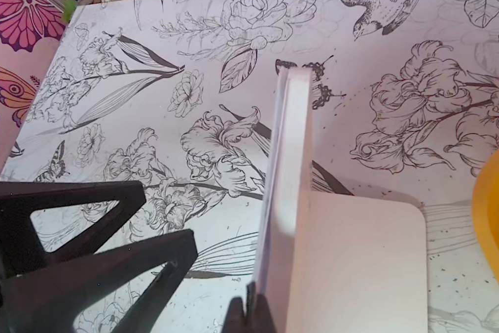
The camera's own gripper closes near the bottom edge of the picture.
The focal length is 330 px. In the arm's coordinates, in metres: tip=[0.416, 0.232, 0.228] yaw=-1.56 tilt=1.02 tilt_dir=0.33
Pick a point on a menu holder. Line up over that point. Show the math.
Menu holder: at (285, 166)
Where the gripper would land: (367, 315)
Offset right in the image ≈ 0.014 m (as if seen from straight overhead; perspective puts the point's pixel left of the landing spot)
Offset up in the image ≈ 0.040 m
Image right, in the arm's axes = (cos(yaw), sin(yaw)) = (cos(-1.56), sin(-1.56)) = (0.011, -1.000)
Image up, in the arm's axes = (-sin(yaw), cos(yaw)) = (1.000, 0.011)
Move = offset right × image right + offset up × image up = 0.014 × (0.011, -1.000) + 0.040 × (1.000, 0.011) = (0.040, -0.014) m
New position = tip + move = (0.416, 0.232) + (0.040, -0.014) = (0.456, 0.218) m
Length of the move = √(0.040² + (-0.014)²) = 0.042 m
Already lined up (within 0.02 m)? 0.042 ≥ 0.02, so no
